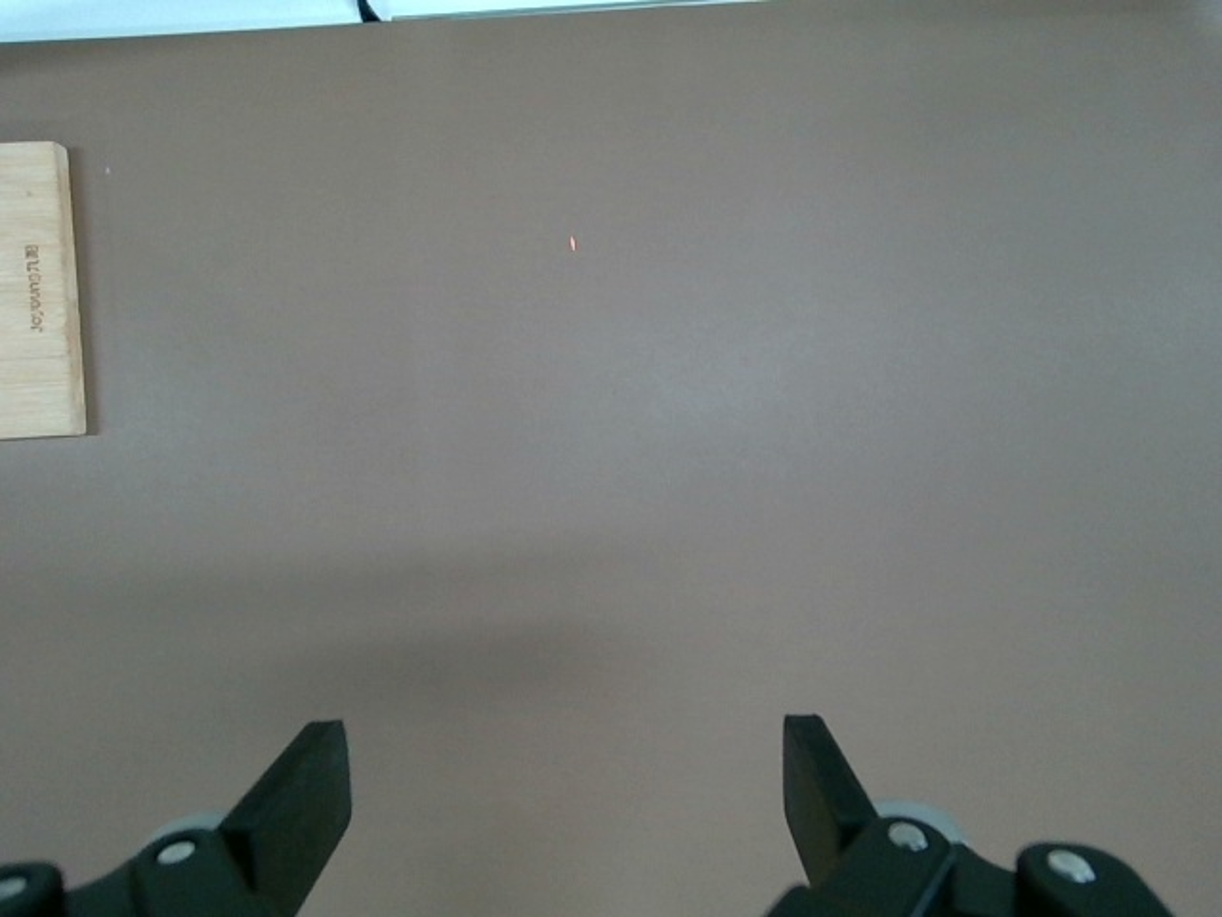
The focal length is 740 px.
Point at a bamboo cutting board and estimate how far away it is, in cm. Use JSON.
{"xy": [41, 323], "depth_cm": 60.4}
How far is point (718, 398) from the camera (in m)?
0.620
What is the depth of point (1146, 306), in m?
0.617
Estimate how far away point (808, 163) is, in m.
0.615
